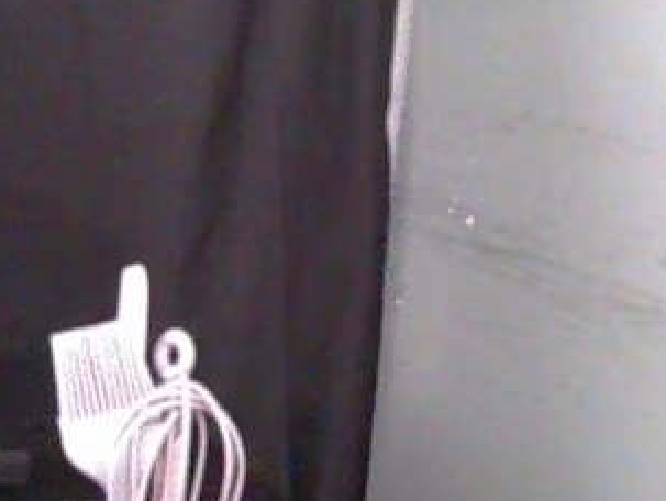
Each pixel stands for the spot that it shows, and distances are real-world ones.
est. distance point (198, 18) to point (330, 80) ... 15.1 cm
point (139, 332) observed depth ... 31.5 cm
point (82, 462) or point (330, 80) farther away ... point (330, 80)
point (198, 18) distance from viewpoint ... 85.6 cm
point (357, 75) depth value ... 91.8 cm
measured depth of point (192, 110) ... 88.1 cm
distance between point (192, 110) and point (357, 75) ... 17.8 cm
